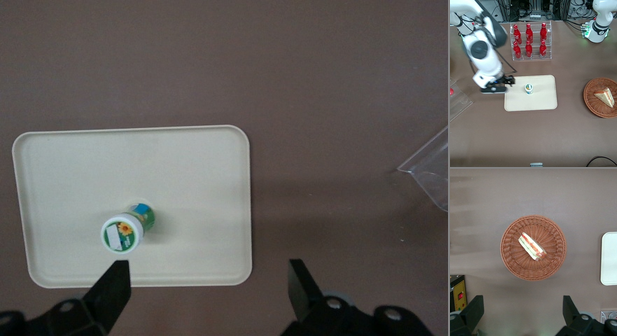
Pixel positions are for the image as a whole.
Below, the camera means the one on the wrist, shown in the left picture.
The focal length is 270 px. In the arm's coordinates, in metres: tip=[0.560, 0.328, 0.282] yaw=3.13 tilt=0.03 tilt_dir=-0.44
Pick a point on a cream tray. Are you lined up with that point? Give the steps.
Cream tray: at (196, 161)
Going straight down, the gripper lands at: (227, 180)
Offset right in the image ≈ -0.049 m
Offset up in the image ≈ 0.032 m
Image right, in the arm's axes = (cos(yaw), sin(yaw)) = (cos(3.13), sin(3.13)) = (-1.000, 0.012)
Image up, in the arm's axes = (-sin(yaw), cos(yaw)) = (-0.012, -1.000)
Move = offset right × image right + offset up × image up = -0.049 × (-1.000, 0.012) + 0.032 × (-0.012, -1.000) = (0.049, -0.033) m
New position = tip + move = (0.560, 0.328) + (0.049, -0.033) = (0.609, 0.295) m
Length of the move = √(0.049² + (-0.033)²) = 0.059 m
Lined up (within 0.02 m)? 0.059 ≥ 0.02, so no
